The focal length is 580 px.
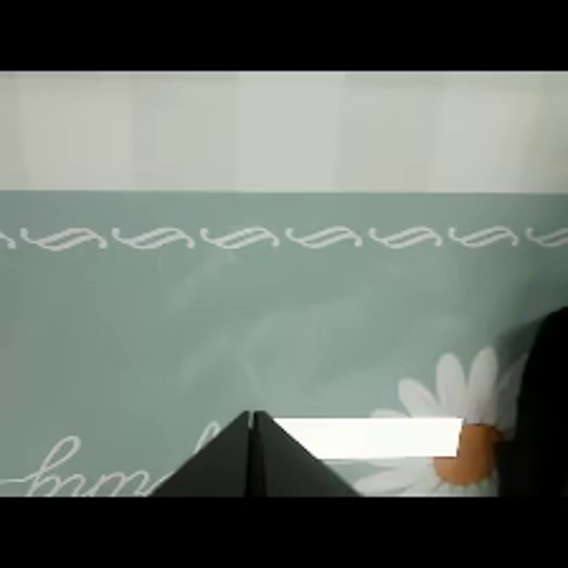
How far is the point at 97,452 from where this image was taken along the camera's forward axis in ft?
0.974

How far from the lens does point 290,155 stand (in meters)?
0.252

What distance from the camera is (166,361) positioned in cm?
28.3

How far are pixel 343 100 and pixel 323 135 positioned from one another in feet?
0.054

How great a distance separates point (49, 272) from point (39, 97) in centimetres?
7.3

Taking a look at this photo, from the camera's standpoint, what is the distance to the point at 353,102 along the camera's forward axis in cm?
24.7

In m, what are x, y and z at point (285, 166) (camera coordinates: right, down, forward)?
(0.017, -0.065, 0.254)

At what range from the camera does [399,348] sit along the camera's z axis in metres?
0.296

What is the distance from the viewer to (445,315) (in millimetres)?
292

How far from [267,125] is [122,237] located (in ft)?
0.259

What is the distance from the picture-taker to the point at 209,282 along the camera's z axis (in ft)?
0.885

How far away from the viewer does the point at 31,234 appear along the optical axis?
0.251 metres

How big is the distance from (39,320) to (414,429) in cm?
20.0

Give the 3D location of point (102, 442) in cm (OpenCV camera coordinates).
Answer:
(-7.3, 6.4, 29.5)

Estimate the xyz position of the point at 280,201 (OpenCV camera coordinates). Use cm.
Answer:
(1.5, -5.1, 25.9)

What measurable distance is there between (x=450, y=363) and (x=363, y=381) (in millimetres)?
46

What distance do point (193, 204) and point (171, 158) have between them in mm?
22

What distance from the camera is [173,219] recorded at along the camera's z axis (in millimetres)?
257
